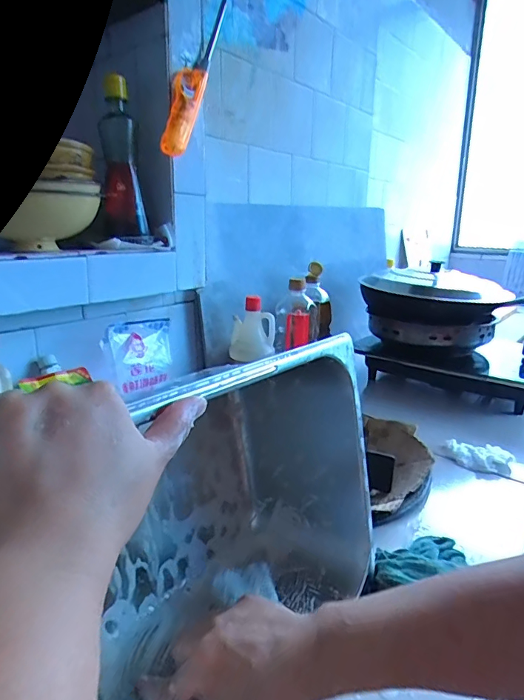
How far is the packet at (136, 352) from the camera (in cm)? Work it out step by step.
Opposite edges: (136, 320), (136, 392)
Real size ≈ 11.3 cm
Size in the image = 392 - 320 = 72 px
Focal length ≈ 450 px
Depth = focal length * real size / size in the image = 450 * 11.3 / 72 = 70.6 cm
